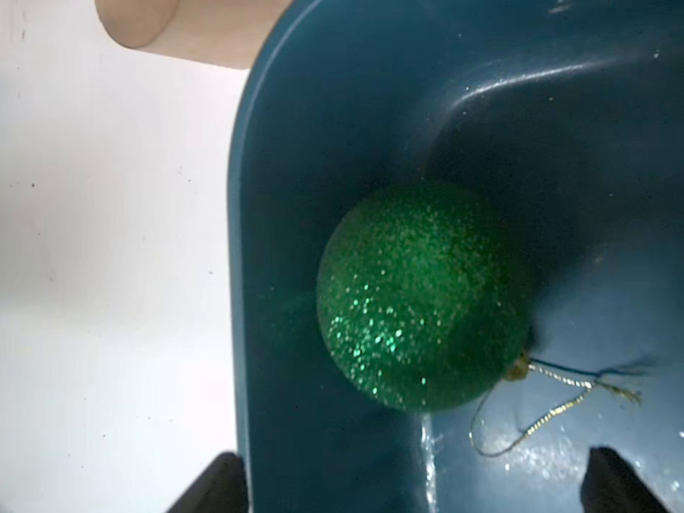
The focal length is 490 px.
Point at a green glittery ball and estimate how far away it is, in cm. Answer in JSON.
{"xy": [423, 297], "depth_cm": 11.0}
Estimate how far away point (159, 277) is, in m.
0.269
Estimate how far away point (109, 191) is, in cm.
29.5
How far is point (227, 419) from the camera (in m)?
0.241
